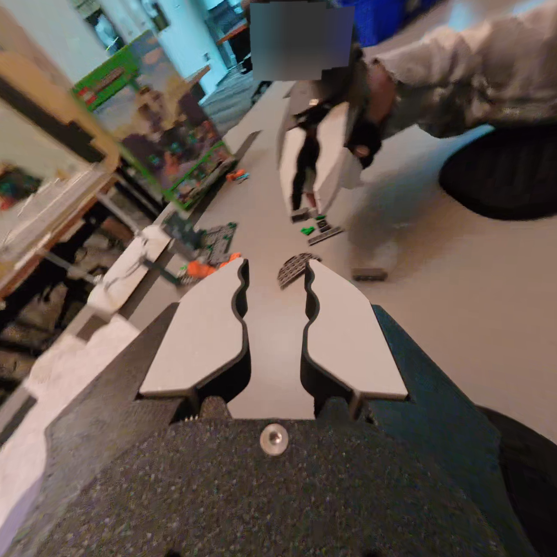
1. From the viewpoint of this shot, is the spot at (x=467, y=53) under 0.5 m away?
Yes
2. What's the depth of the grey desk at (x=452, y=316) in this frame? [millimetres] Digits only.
200
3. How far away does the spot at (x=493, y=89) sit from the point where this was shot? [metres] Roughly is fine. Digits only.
0.22
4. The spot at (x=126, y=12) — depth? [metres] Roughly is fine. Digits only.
3.88
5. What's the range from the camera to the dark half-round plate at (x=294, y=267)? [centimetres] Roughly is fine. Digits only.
31
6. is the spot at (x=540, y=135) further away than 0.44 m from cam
No
